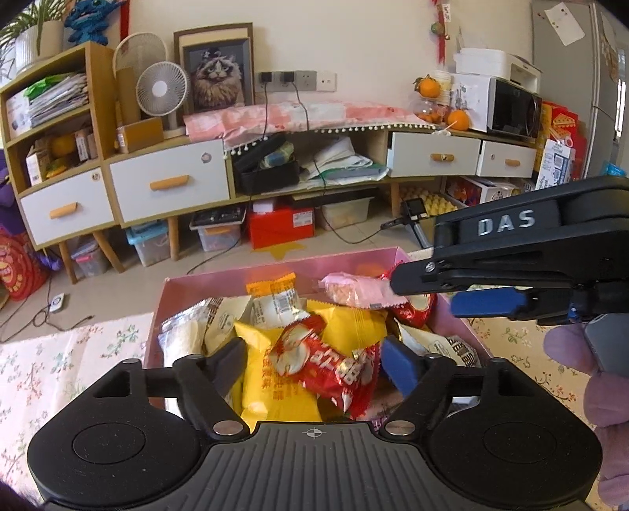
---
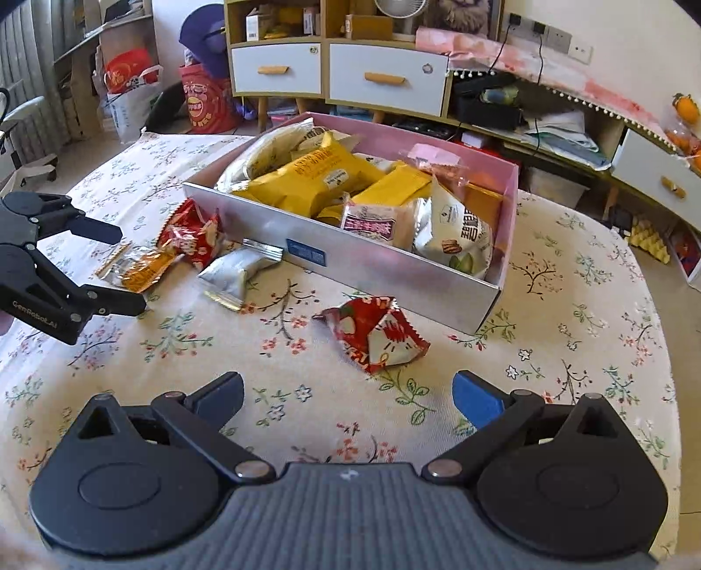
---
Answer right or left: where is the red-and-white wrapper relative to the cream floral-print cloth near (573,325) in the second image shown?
left
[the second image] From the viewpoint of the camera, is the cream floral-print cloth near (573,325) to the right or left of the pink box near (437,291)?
right
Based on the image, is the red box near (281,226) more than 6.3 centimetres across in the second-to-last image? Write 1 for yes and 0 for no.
1
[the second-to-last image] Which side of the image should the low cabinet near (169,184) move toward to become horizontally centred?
right
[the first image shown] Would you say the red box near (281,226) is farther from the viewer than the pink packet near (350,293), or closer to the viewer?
farther
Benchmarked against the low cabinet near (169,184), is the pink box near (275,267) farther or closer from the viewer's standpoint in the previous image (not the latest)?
closer
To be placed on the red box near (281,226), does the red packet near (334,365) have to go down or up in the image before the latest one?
up
